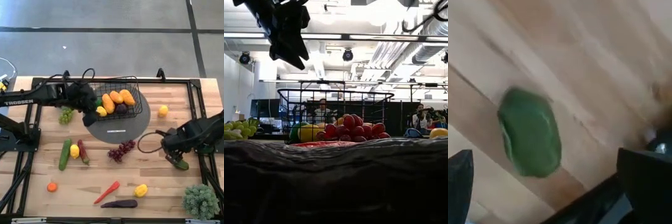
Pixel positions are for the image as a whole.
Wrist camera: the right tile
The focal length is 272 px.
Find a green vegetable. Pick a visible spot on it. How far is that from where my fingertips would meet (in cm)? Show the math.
Where the fingertips would meet: at (548, 159), depth ≈ 10.9 cm
Green vegetable: at (530, 132), depth ≈ 20.5 cm
Forward = object depth - fingertip depth = 20.5 - 10.9 = 9.6 cm
Right of the fingertips ≈ -0.4 cm
Down from the fingertips ≈ -0.4 cm
Total distance = sqrt(forward^2 + right^2 + down^2) = sqrt(9.6^2 + (-0.4)^2 + (-0.4)^2) = 9.6 cm
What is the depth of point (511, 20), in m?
0.21
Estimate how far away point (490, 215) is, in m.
0.30
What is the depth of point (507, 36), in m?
0.21
